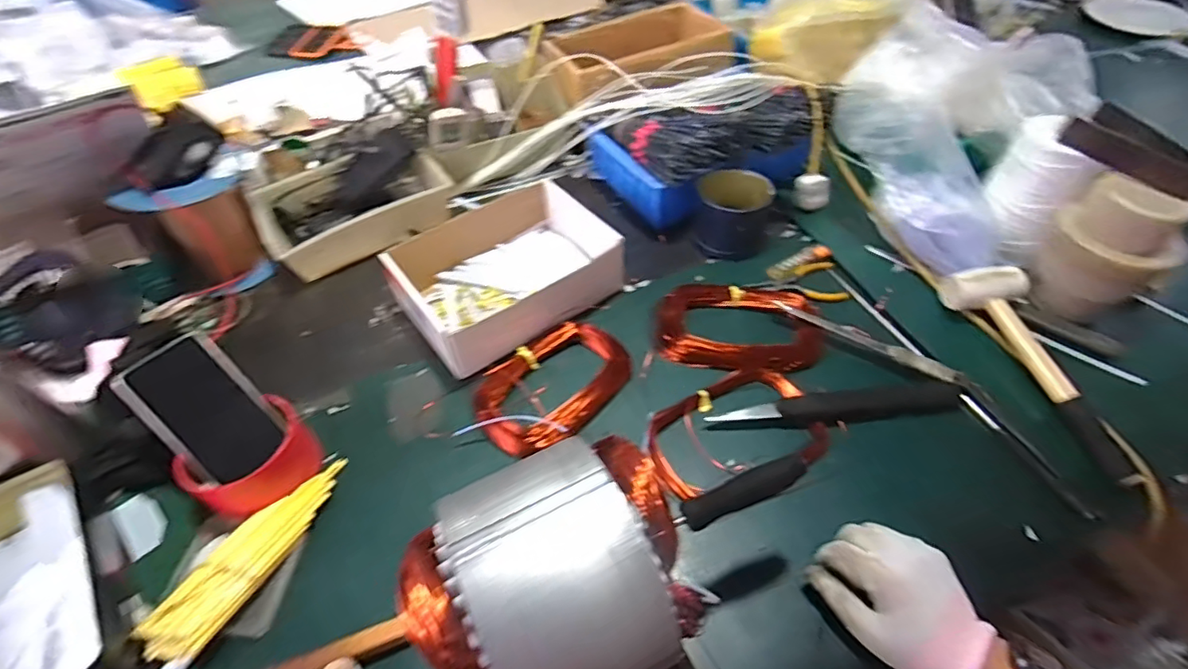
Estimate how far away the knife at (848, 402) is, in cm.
59.7
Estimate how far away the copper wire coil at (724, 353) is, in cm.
66.1
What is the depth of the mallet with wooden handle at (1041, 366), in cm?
60.1
